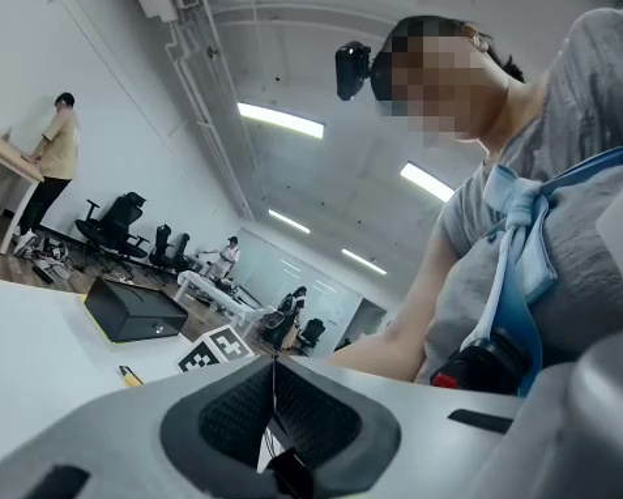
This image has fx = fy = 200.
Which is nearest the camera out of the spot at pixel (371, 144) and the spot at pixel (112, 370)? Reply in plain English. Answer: The spot at pixel (371, 144) and the spot at pixel (112, 370) differ in depth, and the closer of them is the spot at pixel (112, 370).
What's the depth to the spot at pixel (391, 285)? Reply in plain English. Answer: The spot at pixel (391, 285) is at a depth of 5.60 m.
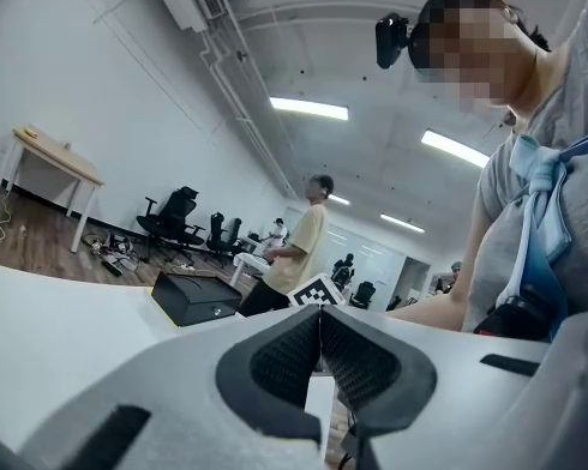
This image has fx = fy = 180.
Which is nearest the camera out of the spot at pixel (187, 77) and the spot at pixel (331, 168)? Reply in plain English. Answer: The spot at pixel (187, 77) and the spot at pixel (331, 168) differ in depth, and the closer of them is the spot at pixel (187, 77).
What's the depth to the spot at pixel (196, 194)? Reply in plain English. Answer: The spot at pixel (196, 194) is at a depth of 2.82 m.
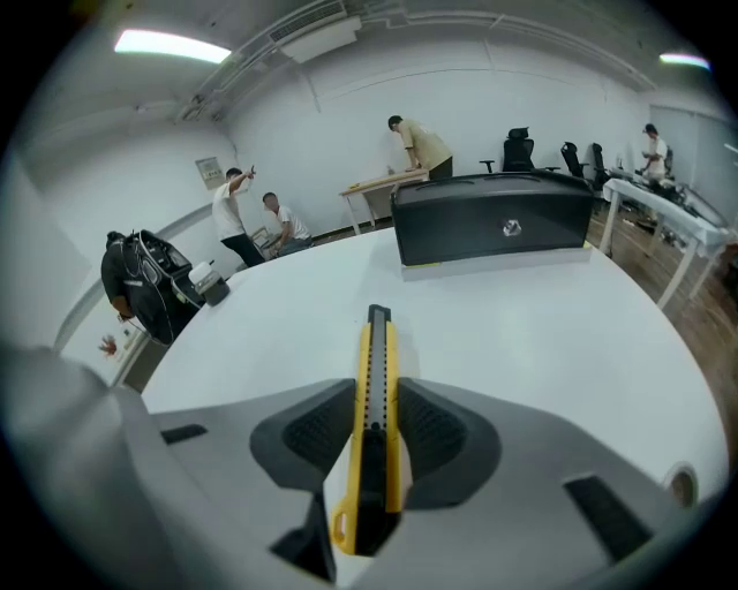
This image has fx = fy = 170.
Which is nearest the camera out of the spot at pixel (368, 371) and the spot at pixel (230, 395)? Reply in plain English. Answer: The spot at pixel (368, 371) and the spot at pixel (230, 395) differ in depth, and the closer of them is the spot at pixel (368, 371).
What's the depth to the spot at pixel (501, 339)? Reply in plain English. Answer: The spot at pixel (501, 339) is at a depth of 0.12 m.
